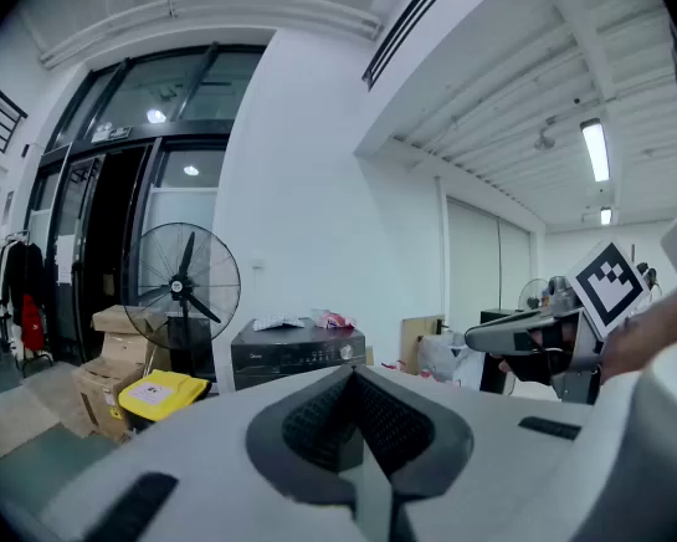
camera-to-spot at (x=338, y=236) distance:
1.64 m
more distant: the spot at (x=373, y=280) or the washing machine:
the spot at (x=373, y=280)
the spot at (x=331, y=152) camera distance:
1.65 m
